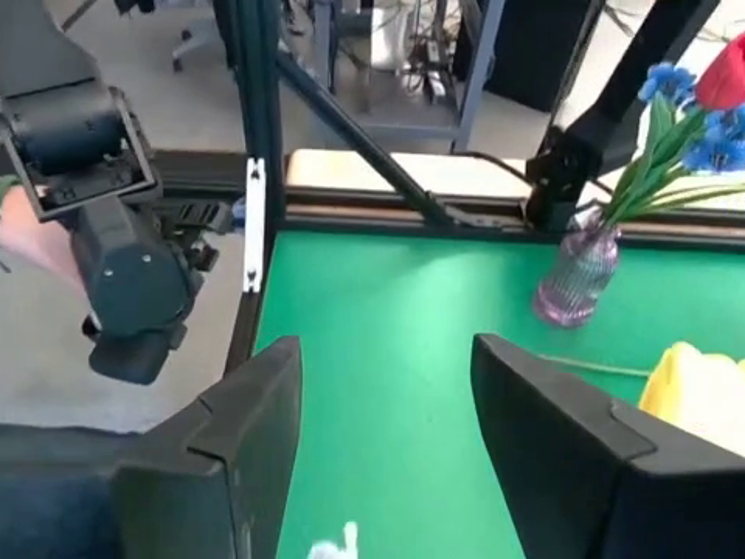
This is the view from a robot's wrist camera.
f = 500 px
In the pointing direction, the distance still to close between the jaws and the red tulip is 23.9 centimeters.
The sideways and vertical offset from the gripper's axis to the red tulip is 23.8 centimeters right and 6.0 centimeters up.
